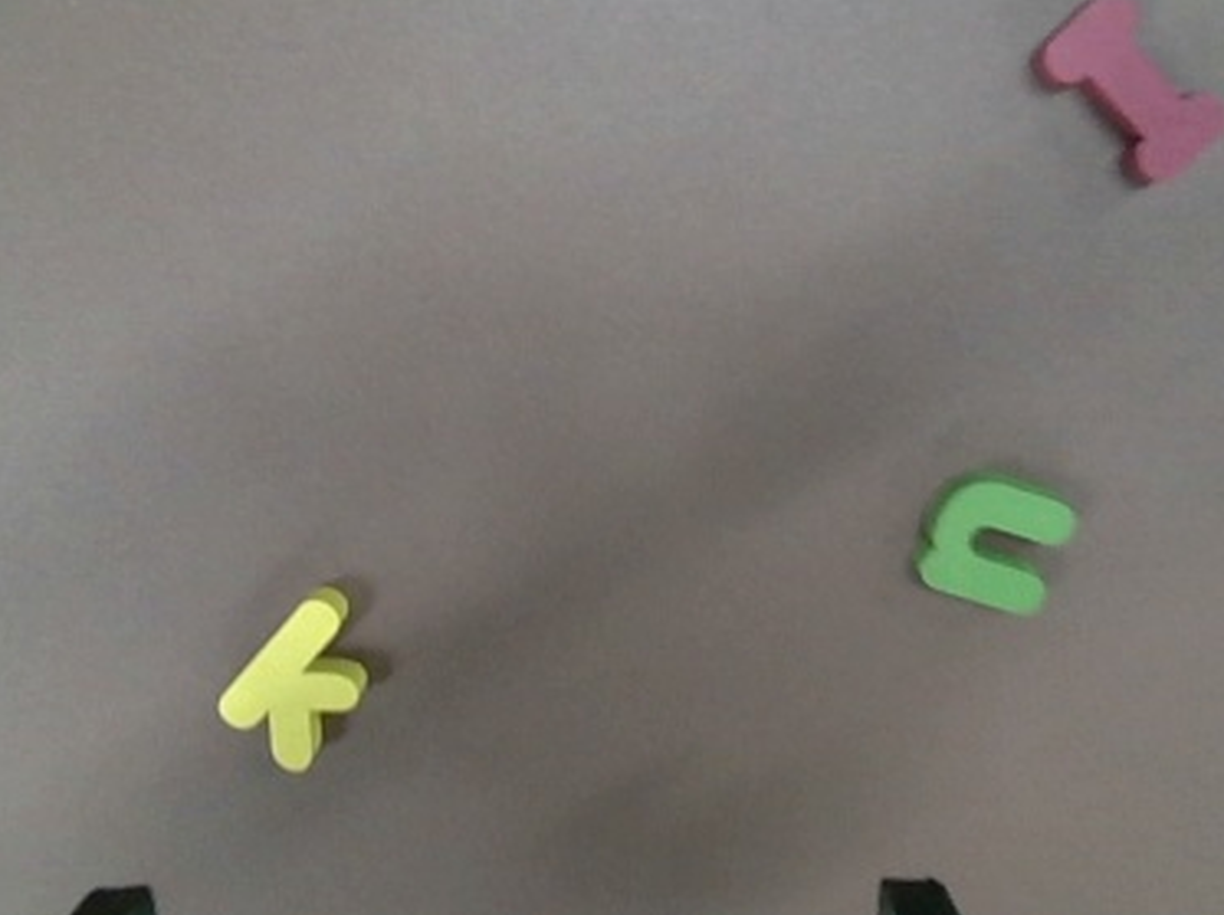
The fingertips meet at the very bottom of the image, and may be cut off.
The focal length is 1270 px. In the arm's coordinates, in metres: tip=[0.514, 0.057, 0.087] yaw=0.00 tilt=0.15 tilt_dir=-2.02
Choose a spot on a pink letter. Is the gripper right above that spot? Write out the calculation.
Pink letter: pixel (1133, 90)
Spot straight below the gripper: (575, 631)
Error right in the picture ≈ 0.097 m
Error up in the picture ≈ 0.102 m
Picture right, in the arm's axes = (cos(yaw), sin(yaw)) = (cos(0.00), sin(0.00)) = (1.000, 0.000)
Picture up, in the arm's axes = (-sin(yaw), cos(yaw)) = (0.000, 1.000)
Move = error right · picture right + error up · picture up = 0.097 · (1.000, 0.000) + 0.102 · (0.000, 1.000) = (0.097, 0.102) m
New position = tip + move = (0.514, 0.057) + (0.097, 0.102) = (0.611, 0.159) m
Distance to move = √(0.097² + 0.102²) = 0.141 m
Lined up (within 0.02 m)? 0.141 ≥ 0.02, so no
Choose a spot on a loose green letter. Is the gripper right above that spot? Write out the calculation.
Loose green letter: pixel (963, 529)
Spot straight below the gripper: (575, 631)
Error right in the picture ≈ 0.073 m
Error up in the picture ≈ 0.024 m
Picture right, in the arm's axes = (cos(yaw), sin(yaw)) = (cos(0.00), sin(0.00)) = (1.000, 0.000)
Picture up, in the arm's axes = (-sin(yaw), cos(yaw)) = (0.000, 1.000)
Move = error right · picture right + error up · picture up = 0.073 · (1.000, 0.000) + 0.024 · (0.000, 1.000) = (0.073, 0.024) m
New position = tip + move = (0.514, 0.057) + (0.073, 0.024) = (0.587, 0.081) m
Distance to move = √(0.073² + 0.024²) = 0.077 m
Lined up (within 0.02 m)? 0.077 ≥ 0.02, so no
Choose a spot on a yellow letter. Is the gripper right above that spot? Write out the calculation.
Yellow letter: pixel (293, 680)
Spot straight below the gripper: (575, 631)
Error right in the picture ≈ -0.055 m
Error up in the picture ≈ -0.008 m
Picture right, in the arm's axes = (cos(yaw), sin(yaw)) = (cos(0.00), sin(0.00)) = (1.000, 0.000)
Picture up, in the arm's axes = (-sin(yaw), cos(yaw)) = (0.000, 1.000)
Move = error right · picture right + error up · picture up = -0.055 · (1.000, 0.000) + (-0.008) · (0.000, 1.000) = (-0.055, -0.008) m
New position = tip + move = (0.514, 0.057) + (-0.055, -0.008) = (0.459, 0.049) m
Distance to move = √((-0.055)² + (-0.008)²) = 0.056 m
Lined up (within 0.02 m)? 0.056 ≥ 0.02, so no
